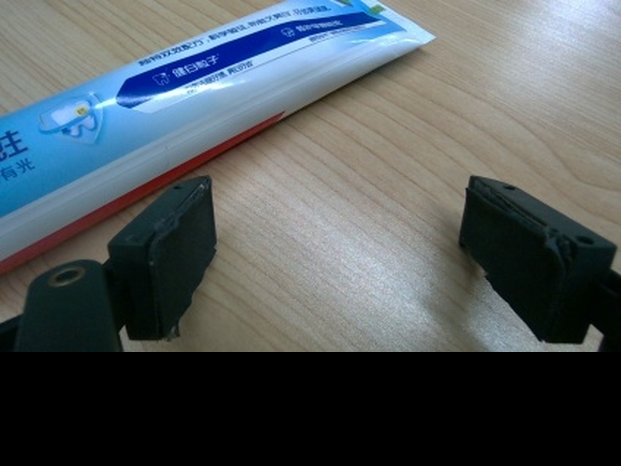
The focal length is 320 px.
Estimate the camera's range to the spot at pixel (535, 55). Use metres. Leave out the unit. 0.144
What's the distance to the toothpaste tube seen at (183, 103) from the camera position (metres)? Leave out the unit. 0.097
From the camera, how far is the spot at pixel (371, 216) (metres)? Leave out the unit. 0.108
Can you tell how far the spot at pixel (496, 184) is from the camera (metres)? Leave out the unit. 0.080
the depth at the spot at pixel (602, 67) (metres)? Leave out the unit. 0.139
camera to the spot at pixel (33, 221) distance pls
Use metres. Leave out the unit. 0.084
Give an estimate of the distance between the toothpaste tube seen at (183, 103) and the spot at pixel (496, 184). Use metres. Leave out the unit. 0.091
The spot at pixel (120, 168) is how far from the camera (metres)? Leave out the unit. 0.093
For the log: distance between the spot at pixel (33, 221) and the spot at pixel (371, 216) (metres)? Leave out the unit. 0.098
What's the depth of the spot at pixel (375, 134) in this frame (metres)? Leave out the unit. 0.124
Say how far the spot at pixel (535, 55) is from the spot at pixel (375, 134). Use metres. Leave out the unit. 0.088
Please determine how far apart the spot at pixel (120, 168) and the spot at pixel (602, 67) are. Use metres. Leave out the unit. 0.195
